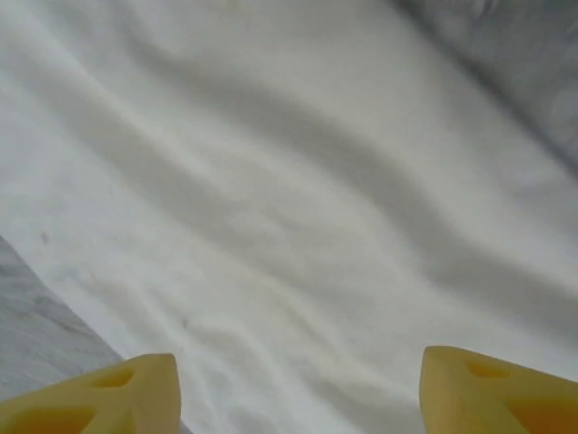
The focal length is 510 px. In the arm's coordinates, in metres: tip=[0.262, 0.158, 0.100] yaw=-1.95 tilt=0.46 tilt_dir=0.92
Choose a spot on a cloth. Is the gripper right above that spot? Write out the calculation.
Cloth: pixel (203, 127)
Where the gripper would land: (413, 209)
Error right in the picture ≈ -0.080 m
Error up in the picture ≈ 0.022 m
Picture right, in the arm's axes = (cos(yaw), sin(yaw)) = (cos(-1.95), sin(-1.95)) = (-0.370, -0.929)
Picture up, in the arm's axes = (-sin(yaw), cos(yaw)) = (0.929, -0.370)
Move = error right · picture right + error up · picture up = -0.080 · (-0.370, -0.929) + 0.022 · (0.929, -0.370) = (0.050, 0.066) m
Target = tip + move = (0.262, 0.158) + (0.050, 0.066) = (0.312, 0.224) m
Distance to move = √(0.050² + 0.066²) = 0.083 m
Lined up (within 0.02 m)? 0.083 ≥ 0.02, so no
